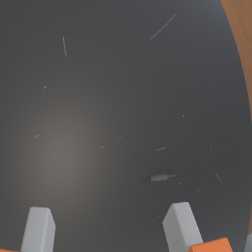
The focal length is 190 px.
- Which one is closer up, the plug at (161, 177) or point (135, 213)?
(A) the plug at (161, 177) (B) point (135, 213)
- (A) the plug at (161, 177)
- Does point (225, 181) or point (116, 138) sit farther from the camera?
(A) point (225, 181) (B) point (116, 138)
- (A) point (225, 181)
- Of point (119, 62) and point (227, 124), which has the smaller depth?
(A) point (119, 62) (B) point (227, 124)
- (A) point (119, 62)
